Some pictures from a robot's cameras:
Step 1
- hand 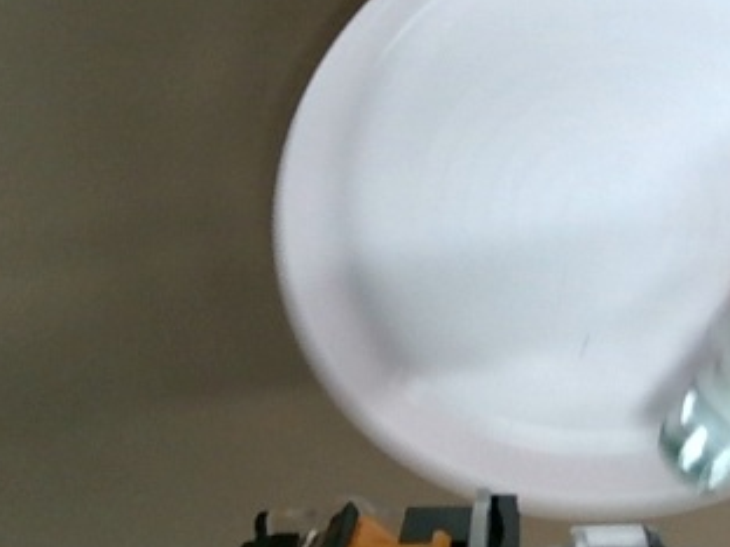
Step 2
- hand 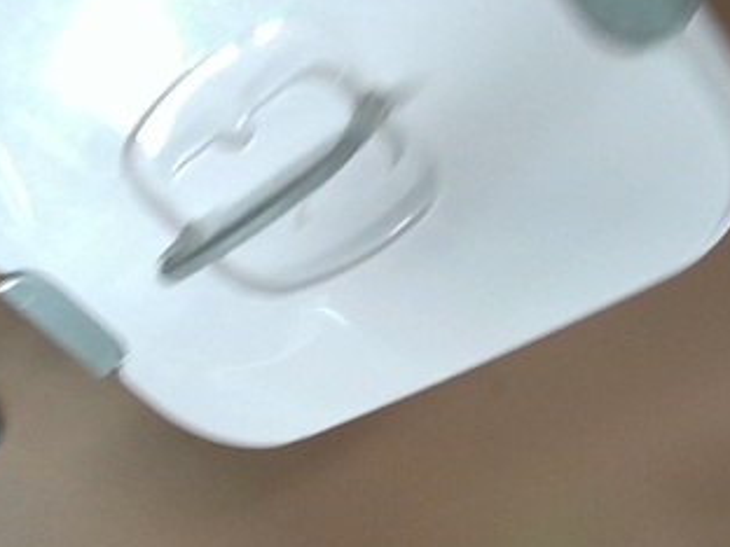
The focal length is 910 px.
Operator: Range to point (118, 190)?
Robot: 15.5 inches
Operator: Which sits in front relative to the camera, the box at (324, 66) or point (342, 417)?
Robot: the box at (324, 66)
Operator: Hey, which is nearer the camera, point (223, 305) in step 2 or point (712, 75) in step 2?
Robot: point (712, 75) in step 2
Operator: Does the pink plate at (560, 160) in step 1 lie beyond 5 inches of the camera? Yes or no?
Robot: yes
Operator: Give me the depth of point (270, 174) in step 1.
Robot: 10.3 inches
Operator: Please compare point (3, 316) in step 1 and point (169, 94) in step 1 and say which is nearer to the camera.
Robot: point (169, 94) in step 1
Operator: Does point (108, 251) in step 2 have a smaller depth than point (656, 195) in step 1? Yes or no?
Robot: no
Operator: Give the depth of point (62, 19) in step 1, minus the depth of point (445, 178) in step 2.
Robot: -3.6 inches
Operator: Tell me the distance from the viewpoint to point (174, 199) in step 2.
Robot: 15.3 inches
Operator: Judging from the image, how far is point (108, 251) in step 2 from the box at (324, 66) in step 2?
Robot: 5.8 inches
